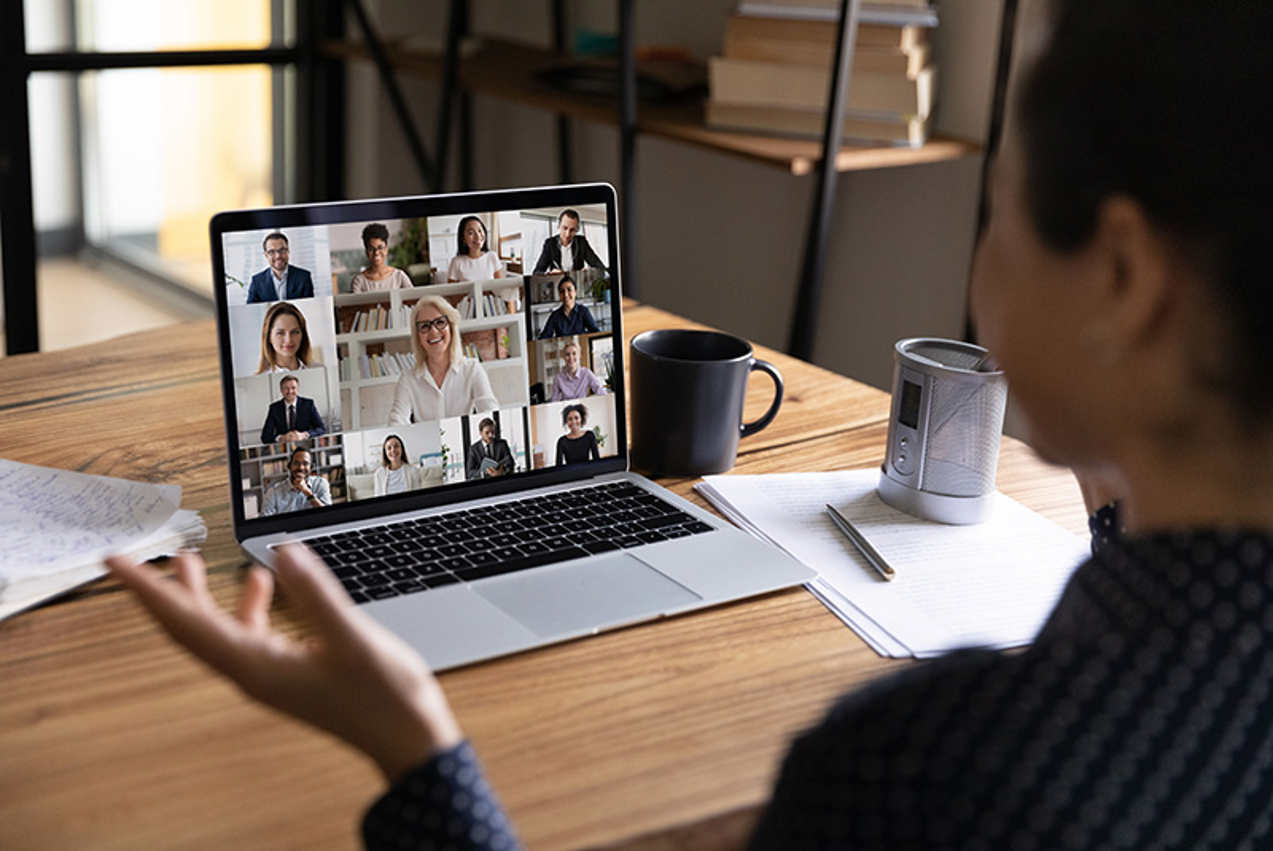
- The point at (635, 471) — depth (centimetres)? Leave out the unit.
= 134.7
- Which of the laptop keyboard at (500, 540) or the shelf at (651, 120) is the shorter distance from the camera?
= laptop keyboard
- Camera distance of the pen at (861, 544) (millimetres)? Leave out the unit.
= 1241
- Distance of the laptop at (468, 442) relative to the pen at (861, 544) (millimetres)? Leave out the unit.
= 262
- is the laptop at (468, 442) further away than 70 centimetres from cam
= yes
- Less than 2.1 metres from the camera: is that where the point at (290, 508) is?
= yes
